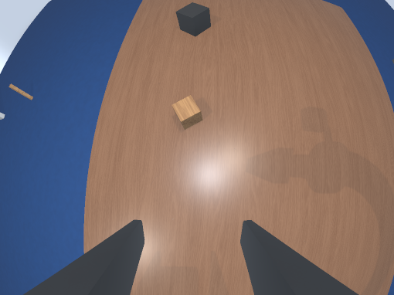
how much do we translate the arm in the plane perpendicular to the gripper's axis to target the cube at (187, 112)
You'd go 0.8 cm to the left and 8.8 cm up.
to point at the block at (194, 18) how must the gripper move in left right and up down
0.3 cm to the right and 31.1 cm up, roughly.
What's the depth of the block at (194, 18) in this frame?
Approximately 30.6 cm.
